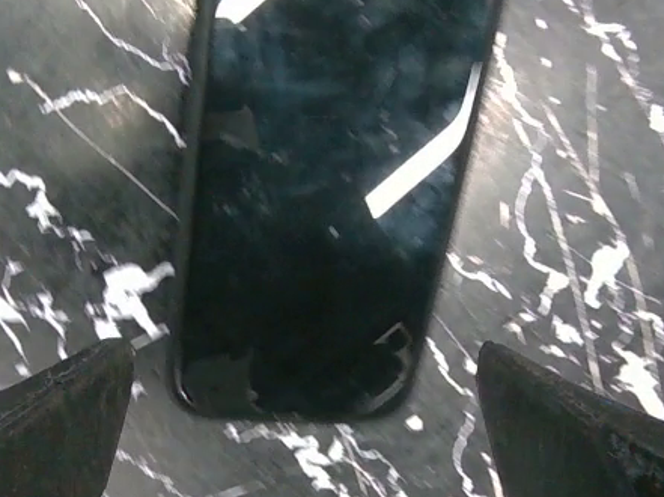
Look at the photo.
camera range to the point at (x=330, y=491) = 19.7 centimetres
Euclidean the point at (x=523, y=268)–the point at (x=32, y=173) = 14.6 centimetres
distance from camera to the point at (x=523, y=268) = 19.0 centimetres
